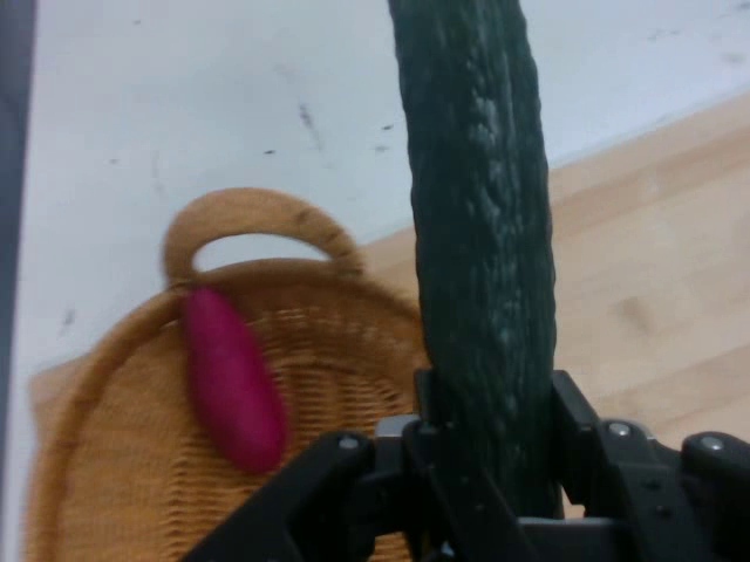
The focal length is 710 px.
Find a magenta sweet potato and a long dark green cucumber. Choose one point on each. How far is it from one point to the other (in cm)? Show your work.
Magenta sweet potato: pixel (231, 379), depth ≈ 35.7 cm
Long dark green cucumber: pixel (475, 234), depth ≈ 14.8 cm
Difference across the image ≈ 11.1 cm
Depth difference = 35.7 − 14.8 = 20.9 cm
Distance = √(difference across the image² + depth difference²) = √(11.1² + 20.9²) = 23.7 cm
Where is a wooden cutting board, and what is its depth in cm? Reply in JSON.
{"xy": [656, 269], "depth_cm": 41.4}
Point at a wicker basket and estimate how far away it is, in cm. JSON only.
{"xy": [107, 410], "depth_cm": 38.2}
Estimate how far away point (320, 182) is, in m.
0.463
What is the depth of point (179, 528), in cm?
39.8
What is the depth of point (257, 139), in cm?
47.8
